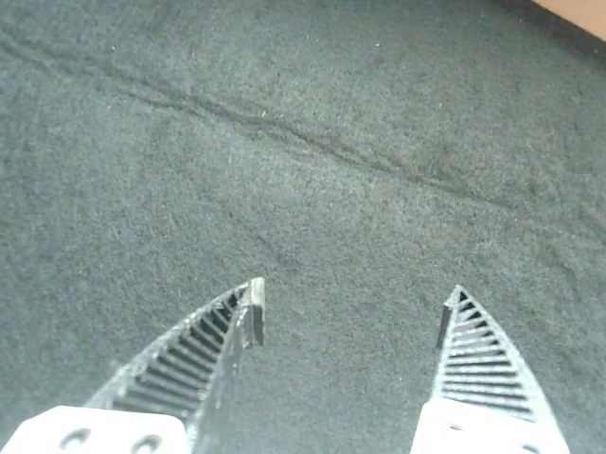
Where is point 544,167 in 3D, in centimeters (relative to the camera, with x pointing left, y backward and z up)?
(-12.4, -21.9, 3.2)

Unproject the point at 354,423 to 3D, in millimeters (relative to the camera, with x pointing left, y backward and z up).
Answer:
(-19, -156, -70)

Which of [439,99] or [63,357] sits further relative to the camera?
[439,99]

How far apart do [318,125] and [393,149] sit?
0.132 feet

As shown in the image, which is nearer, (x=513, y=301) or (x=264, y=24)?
(x=513, y=301)

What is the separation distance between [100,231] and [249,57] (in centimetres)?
12.5

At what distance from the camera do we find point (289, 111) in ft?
0.731

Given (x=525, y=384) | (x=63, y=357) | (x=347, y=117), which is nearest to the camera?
(x=525, y=384)

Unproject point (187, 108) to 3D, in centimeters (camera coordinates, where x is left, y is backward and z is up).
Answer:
(5.8, -21.9, 6.3)

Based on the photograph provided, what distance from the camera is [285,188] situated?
0.200 m

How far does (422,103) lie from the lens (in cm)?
23.3

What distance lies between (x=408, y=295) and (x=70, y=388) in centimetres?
13.4

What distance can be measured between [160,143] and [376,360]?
0.141 meters

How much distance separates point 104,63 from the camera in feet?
0.750

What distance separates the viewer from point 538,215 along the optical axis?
0.673 feet

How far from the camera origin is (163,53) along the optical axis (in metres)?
0.235

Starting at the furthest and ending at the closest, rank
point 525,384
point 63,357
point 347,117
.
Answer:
1. point 347,117
2. point 63,357
3. point 525,384

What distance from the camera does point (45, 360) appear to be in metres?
0.158

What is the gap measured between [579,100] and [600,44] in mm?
59

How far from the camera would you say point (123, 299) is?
0.560 ft

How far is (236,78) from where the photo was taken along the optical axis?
0.757 ft

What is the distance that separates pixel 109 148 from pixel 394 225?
13.9 centimetres

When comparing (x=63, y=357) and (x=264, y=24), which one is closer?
(x=63, y=357)
